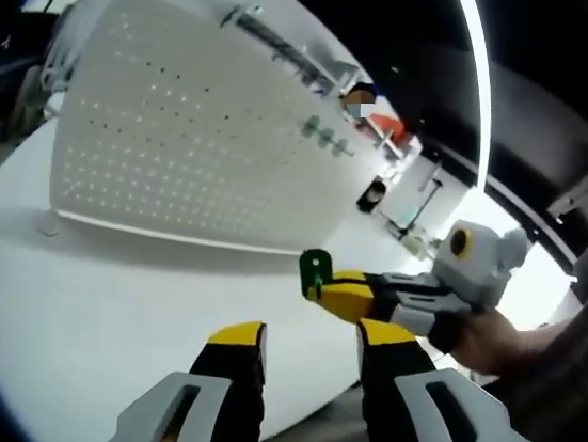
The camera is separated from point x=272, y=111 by 35.4 cm.
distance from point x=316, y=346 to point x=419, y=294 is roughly 28.9 cm
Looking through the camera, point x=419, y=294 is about 17.2 cm away.
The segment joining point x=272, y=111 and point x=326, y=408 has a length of 50.0 cm.
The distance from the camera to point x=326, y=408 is 26.8 cm.
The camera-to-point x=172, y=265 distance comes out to 35.9 cm.
